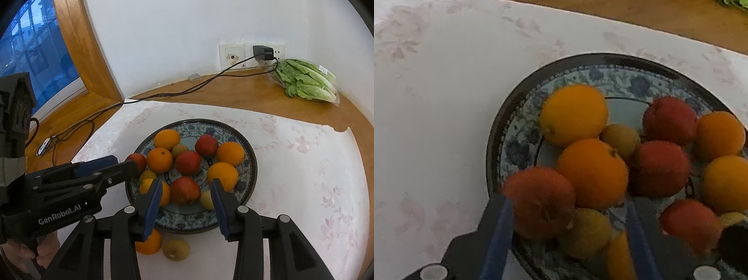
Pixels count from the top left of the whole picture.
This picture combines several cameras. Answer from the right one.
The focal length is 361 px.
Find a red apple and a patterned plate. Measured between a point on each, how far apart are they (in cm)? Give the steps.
Red apple: at (540, 199), depth ≈ 13.9 cm
Patterned plate: at (522, 135), depth ≈ 19.0 cm
Difference in the image plane ≈ 2.6 cm
Depth difference = 19.0 - 13.9 = 5.1 cm
Distance = √(difference in the image plane² + depth difference²) = √(2.6² + 5.1²) = 5.7 cm
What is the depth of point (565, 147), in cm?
18.1
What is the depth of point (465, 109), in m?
0.204
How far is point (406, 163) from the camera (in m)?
0.173
